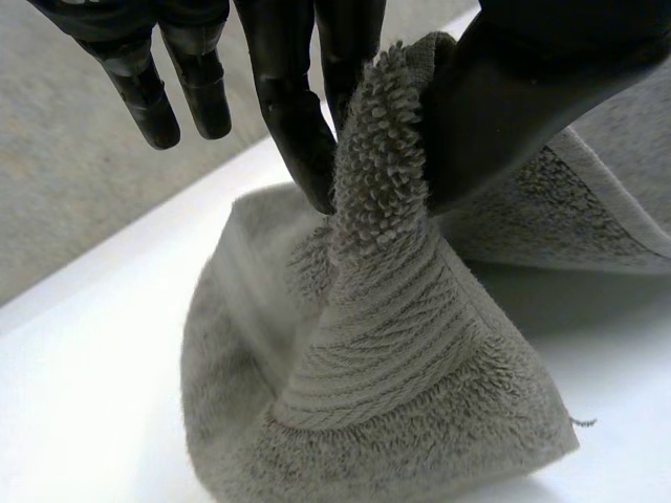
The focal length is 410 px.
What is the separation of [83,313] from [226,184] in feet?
0.870

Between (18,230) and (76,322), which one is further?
(18,230)

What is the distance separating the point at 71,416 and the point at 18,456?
43 mm

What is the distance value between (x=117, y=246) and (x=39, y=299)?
0.403ft

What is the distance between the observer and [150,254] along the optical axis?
53.5 cm

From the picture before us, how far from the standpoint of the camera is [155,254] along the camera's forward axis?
527 millimetres

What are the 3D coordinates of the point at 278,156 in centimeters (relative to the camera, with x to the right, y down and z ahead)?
(-9.0, -15.2, 63.7)

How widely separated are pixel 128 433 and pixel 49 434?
86mm

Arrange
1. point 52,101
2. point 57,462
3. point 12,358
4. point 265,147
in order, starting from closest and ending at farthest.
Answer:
point 57,462, point 12,358, point 52,101, point 265,147

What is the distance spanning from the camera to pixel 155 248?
543mm

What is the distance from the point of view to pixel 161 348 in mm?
362

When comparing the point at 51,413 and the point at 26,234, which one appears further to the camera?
the point at 26,234

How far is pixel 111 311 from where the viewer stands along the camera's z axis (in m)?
0.450

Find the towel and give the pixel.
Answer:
[388, 315]

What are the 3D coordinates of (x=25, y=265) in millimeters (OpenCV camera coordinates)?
(-465, 16, 609)

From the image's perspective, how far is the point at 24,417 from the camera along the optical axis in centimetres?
36.0

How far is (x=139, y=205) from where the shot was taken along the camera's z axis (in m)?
0.665

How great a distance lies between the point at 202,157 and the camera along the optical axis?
27.36 inches
